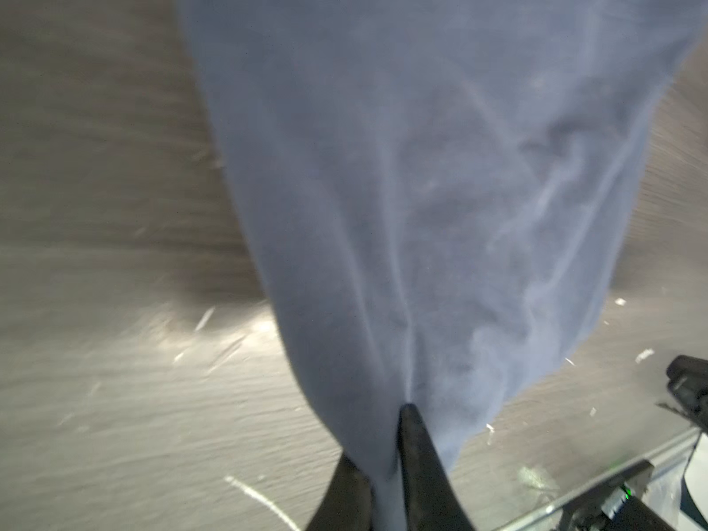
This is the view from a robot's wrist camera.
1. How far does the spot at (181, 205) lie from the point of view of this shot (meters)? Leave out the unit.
0.107
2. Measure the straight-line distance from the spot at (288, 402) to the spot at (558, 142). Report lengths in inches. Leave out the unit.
6.7
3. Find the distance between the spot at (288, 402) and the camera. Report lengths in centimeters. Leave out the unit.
14.5
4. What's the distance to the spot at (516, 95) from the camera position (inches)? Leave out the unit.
4.5
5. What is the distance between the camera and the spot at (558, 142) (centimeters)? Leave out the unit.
12.8
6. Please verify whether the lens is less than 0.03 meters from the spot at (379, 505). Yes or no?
No
